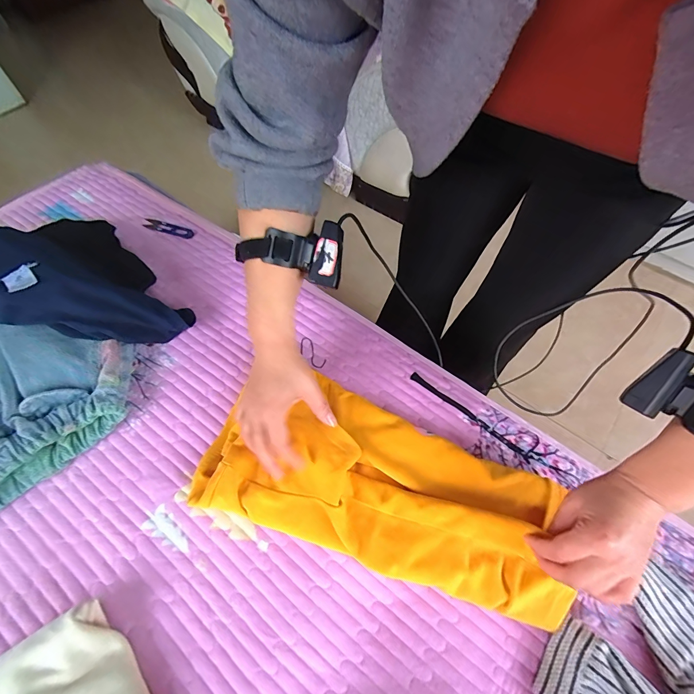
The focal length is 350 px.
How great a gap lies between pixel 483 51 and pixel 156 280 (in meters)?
0.545

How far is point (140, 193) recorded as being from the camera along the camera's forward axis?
71.2cm

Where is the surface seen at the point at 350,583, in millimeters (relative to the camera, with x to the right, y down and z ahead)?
(4, 264, 395)

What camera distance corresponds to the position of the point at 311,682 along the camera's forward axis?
0.357 metres

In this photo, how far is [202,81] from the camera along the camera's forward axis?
170.7cm

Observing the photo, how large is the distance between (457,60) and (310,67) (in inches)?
3.95

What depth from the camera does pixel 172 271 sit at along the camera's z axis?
59.9cm

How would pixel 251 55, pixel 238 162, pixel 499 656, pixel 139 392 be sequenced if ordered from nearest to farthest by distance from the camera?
pixel 251 55 < pixel 238 162 < pixel 499 656 < pixel 139 392

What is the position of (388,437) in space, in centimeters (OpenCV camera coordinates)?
(5.2, 11.4, 44.8)

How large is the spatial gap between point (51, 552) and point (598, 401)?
1264 millimetres

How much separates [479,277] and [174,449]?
0.576m

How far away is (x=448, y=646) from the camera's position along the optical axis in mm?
370

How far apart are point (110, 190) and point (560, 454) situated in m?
0.931

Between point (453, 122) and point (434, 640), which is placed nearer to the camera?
point (453, 122)

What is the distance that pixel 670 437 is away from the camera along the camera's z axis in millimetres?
326

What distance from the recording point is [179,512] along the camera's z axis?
0.426 m

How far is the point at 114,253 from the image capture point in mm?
573

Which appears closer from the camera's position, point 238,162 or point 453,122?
point 453,122

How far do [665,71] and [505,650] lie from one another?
1.613 feet

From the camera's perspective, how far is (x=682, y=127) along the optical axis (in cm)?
19.7

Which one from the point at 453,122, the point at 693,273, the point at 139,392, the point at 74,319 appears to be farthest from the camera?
the point at 693,273

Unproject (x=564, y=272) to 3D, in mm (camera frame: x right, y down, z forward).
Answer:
(314, -108, 514)

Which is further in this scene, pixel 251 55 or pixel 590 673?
pixel 590 673
